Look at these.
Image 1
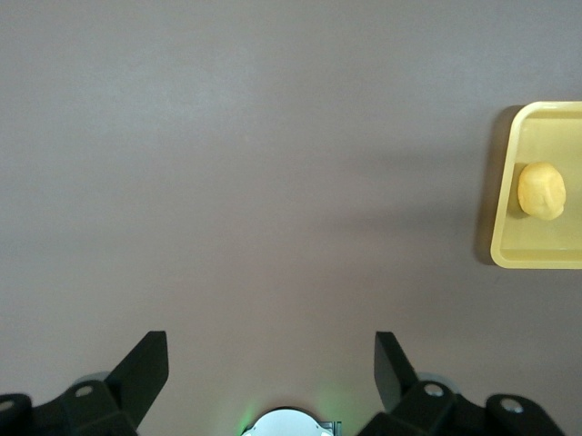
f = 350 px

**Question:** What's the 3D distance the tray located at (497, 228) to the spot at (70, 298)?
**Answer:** 75.7 centimetres.

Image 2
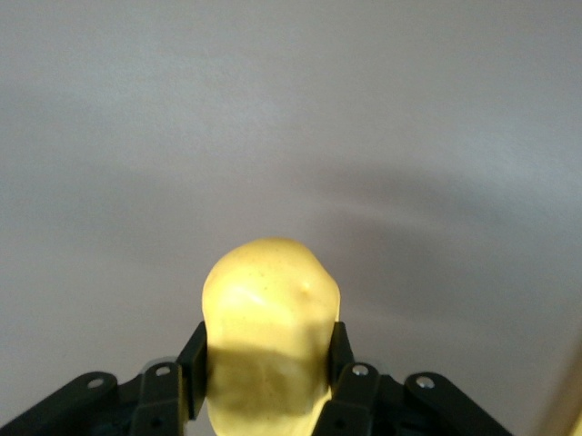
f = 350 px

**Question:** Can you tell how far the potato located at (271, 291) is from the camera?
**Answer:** 13.4 centimetres.

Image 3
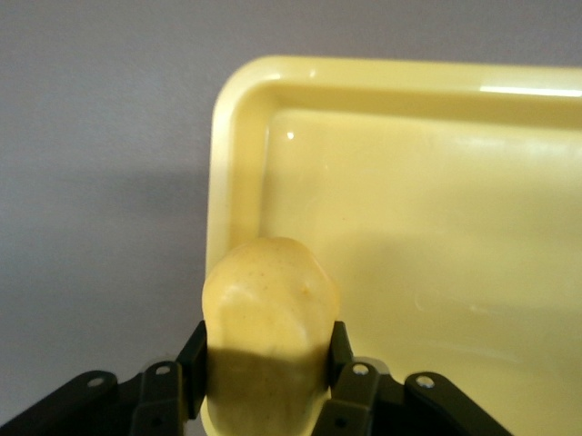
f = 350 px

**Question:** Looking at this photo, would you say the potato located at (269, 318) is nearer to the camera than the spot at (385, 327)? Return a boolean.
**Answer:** True

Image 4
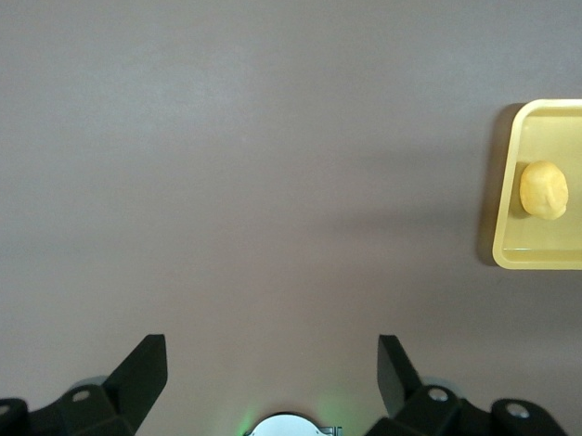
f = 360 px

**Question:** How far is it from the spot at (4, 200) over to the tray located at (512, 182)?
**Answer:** 82.5 centimetres.

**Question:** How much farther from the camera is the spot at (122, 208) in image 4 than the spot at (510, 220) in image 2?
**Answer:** 26.2 centimetres.

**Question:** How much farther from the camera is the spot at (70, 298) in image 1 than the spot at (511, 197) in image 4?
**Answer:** 8.6 centimetres.

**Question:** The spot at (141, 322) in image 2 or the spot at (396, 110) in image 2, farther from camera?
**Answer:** The spot at (141, 322) in image 2.

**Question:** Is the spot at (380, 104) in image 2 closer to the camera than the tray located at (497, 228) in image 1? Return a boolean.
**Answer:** True

